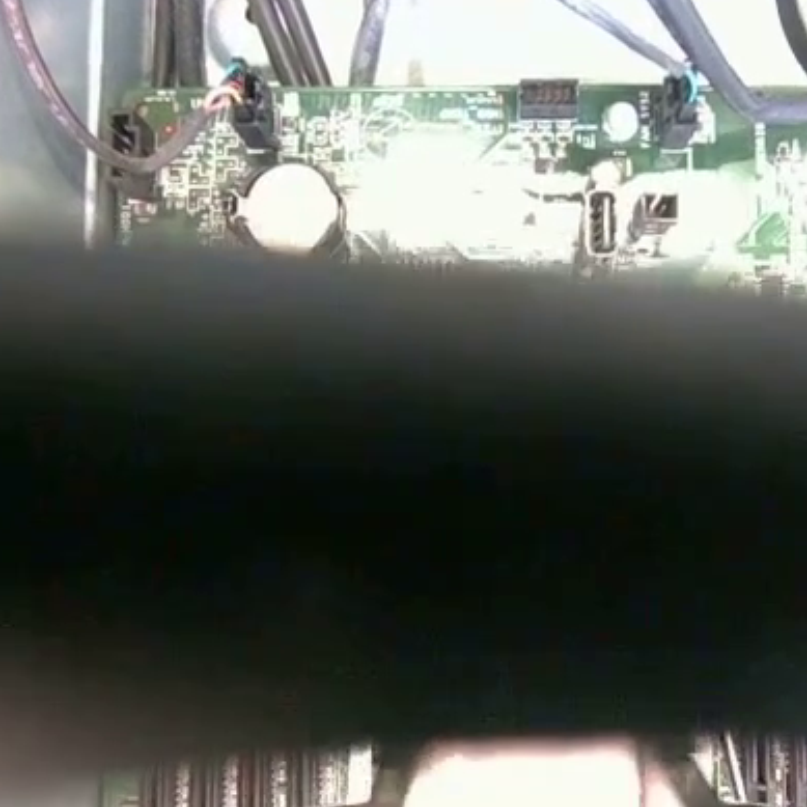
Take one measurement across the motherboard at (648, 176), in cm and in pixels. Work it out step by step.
Physical size ≈ 4.3 cm
Opposite edges: (638, 275), (658, 83)
Size in the image = √((658 − 638)² + (275 − 83)²) = 193 px
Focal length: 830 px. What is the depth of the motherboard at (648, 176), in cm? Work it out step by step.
Distance = focal length × physical size ÷ size in the image = 830 × 4.3 ÷ 193 = 18.5 cm
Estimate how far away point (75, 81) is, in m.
0.167
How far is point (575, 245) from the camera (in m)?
0.178
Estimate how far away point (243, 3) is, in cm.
19.7
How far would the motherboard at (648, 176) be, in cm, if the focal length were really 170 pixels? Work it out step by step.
Distance = focal length × physical size ÷ size in the image = 170 × 4.3 ÷ 193 = 3.8 cm
